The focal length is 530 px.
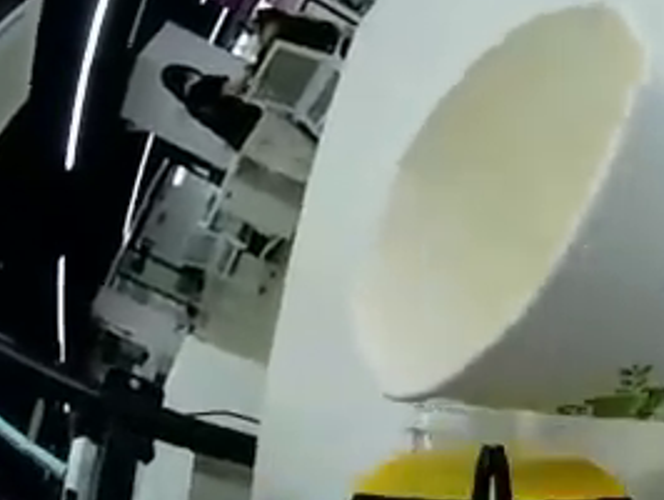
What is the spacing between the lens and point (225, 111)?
330.0 centimetres

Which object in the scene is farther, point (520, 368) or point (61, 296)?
point (61, 296)

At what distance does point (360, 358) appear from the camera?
307mm

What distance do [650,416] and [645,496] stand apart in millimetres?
45

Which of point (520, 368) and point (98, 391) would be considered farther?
point (98, 391)

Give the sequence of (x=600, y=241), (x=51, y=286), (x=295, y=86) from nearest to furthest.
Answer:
(x=600, y=241) < (x=295, y=86) < (x=51, y=286)

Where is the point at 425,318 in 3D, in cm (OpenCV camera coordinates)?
(1.7, 1.3, 9.4)

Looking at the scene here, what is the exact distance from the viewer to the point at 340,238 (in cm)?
44.0

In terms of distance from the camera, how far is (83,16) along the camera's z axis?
11.994ft

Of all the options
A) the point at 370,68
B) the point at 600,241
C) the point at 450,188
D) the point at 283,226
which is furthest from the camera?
the point at 283,226

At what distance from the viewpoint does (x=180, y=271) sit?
17.109ft

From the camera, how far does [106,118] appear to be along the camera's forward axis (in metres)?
4.718

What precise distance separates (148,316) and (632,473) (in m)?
5.479

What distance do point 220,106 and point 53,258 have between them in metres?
2.818

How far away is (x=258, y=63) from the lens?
2737 mm

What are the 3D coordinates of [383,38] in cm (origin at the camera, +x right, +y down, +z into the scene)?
(5.7, -27.5, 65.2)

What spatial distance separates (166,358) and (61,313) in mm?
1202

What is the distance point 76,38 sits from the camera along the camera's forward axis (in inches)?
147.06

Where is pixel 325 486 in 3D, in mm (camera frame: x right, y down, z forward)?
(-11, 137, 289)

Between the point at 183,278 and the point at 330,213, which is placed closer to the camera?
the point at 330,213

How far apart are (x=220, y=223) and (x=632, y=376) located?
15.137ft

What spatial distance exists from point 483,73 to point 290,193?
4023 mm

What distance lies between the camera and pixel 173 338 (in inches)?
206.82
